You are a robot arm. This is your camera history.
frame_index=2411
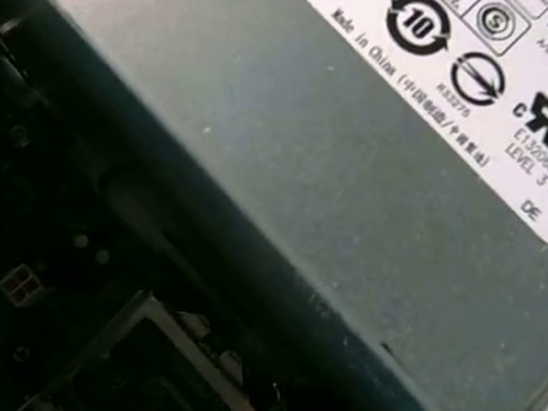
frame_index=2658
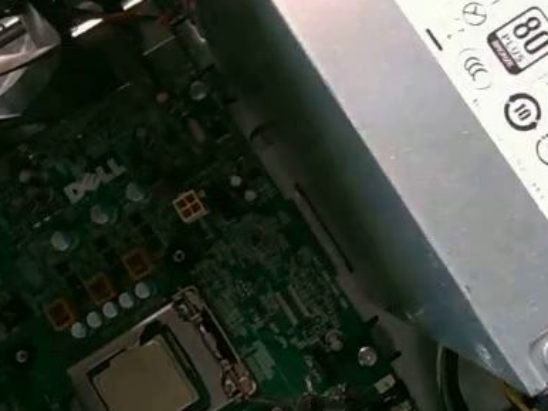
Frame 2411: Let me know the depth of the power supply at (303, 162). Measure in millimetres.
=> Roughly 54 millimetres
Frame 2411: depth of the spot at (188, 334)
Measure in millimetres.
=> Roughly 188 millimetres
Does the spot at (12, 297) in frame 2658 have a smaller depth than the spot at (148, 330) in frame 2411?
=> No
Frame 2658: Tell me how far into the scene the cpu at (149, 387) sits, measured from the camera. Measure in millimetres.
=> Roughly 230 millimetres
